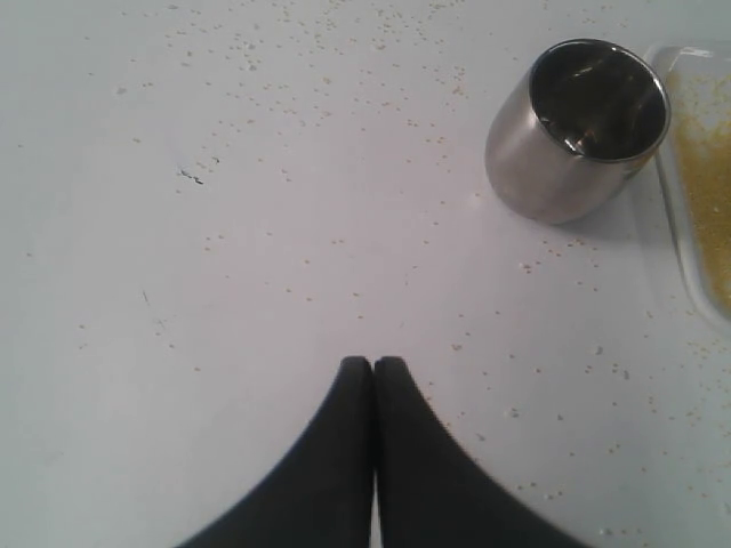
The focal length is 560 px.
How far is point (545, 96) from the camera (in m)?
0.280
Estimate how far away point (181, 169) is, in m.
0.302
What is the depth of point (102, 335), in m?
0.265
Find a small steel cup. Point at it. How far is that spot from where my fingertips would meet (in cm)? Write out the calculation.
Where the fingertips would meet: pixel (371, 398), depth: about 12.0 cm
Small steel cup: pixel (585, 119), depth: about 29.5 cm
Ahead = object depth - fingertip depth = 29.5 - 12.0 = 17.5 cm
Right of the fingertips: about 11.4 cm
Down from the fingertips: about -9.9 cm
Distance = sqrt(ahead^2 + right^2 + down^2) = sqrt(17.5^2 + 11.4^2 + (-9.9)^2) = 23.1 cm
